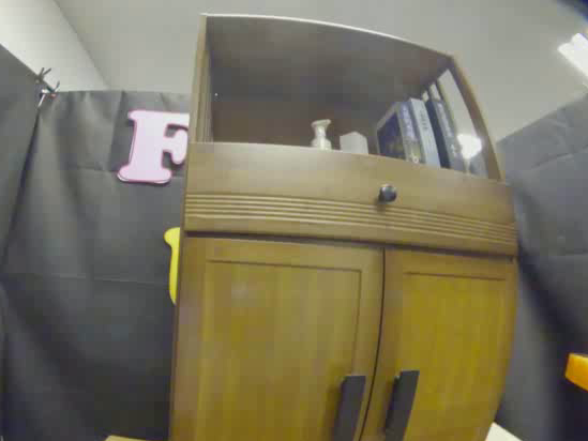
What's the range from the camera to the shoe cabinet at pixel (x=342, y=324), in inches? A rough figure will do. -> The camera is 17 inches from the shoe cabinet at pixel (x=342, y=324).
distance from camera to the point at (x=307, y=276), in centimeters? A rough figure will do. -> Somewhere near 44 centimeters.
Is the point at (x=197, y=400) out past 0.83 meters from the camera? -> no
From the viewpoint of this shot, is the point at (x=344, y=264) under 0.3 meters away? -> no
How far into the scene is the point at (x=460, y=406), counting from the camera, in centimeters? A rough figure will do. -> Around 44 centimeters.
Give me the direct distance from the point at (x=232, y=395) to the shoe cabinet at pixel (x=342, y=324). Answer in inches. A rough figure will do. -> roughly 7 inches
